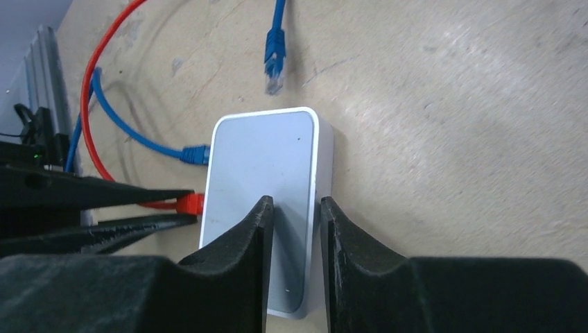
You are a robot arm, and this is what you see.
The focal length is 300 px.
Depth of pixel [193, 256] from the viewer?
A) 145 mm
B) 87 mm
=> B) 87 mm
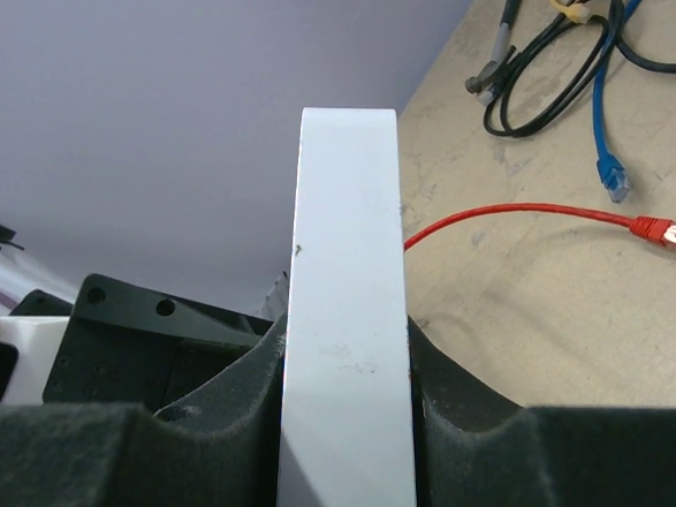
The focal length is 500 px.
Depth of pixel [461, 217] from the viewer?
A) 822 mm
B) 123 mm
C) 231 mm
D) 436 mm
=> D) 436 mm
